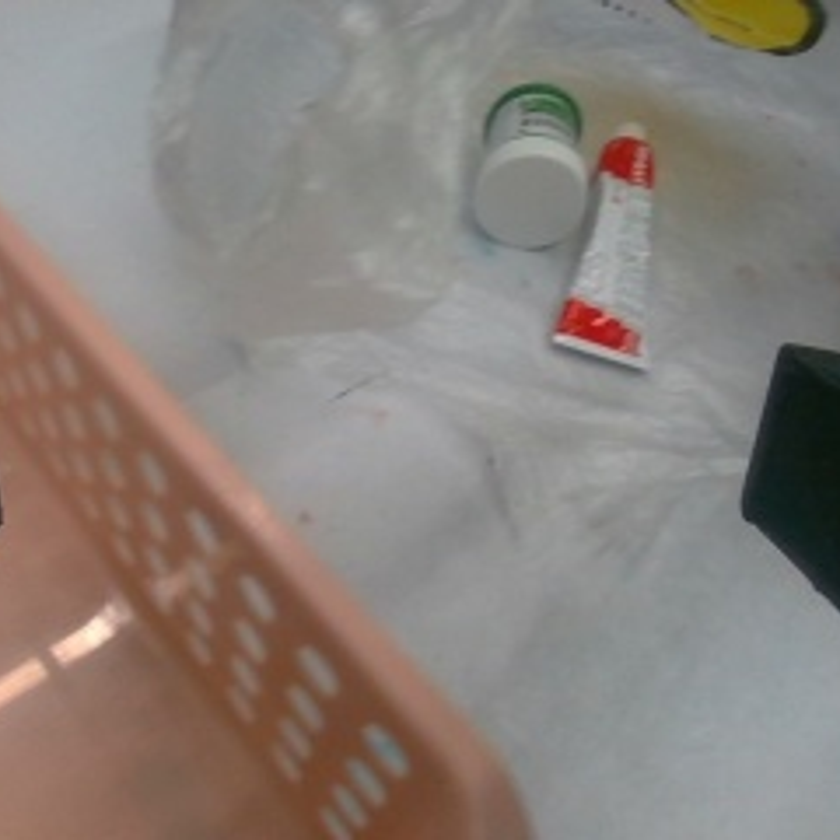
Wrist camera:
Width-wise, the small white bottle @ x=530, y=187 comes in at 1.4 inches.
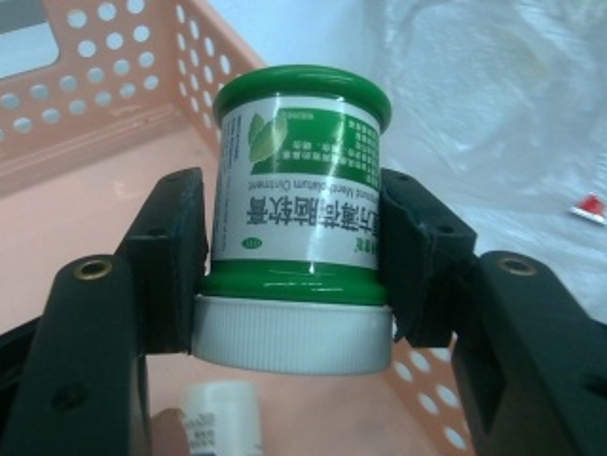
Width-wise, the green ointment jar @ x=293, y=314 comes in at 1.5 inches.
